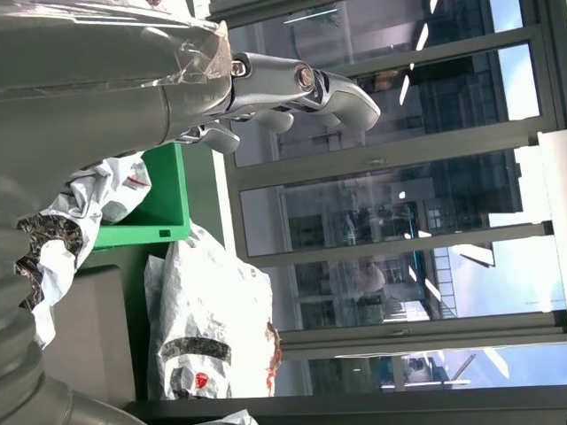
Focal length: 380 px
Query: Tell me the distance between the spot at [93, 318] and the spot at [437, 235]. I need it in feet. Reply in plain English.
Result: 6.8 ft
Query: Estimate how far from the lens the spot at [532, 34] is. I need it in feet. Reply in plain English.
Result: It's about 6.7 ft away.
Query: From the camera's point of view, is the spot at [437, 235] or the spot at [93, 318] farther away? Reply in plain English.
Result: Probably the spot at [437, 235].
Query: Let me know the depth of the spot at [564, 236]. I need it in feet. Reply in plain English.
Result: It's roughly 6.2 ft from the lens.
Query: Compare the spot at [170, 306] with the spot at [263, 258]: which one is closer to the camera? Reply in plain English.
Result: Looks like the spot at [170, 306].
Query: If you stretched a string from the spot at [394, 302] straight to the spot at [532, 34], how long would it be? I need it in feet. Reply in plain English.
Result: Looks like 5.4 ft.
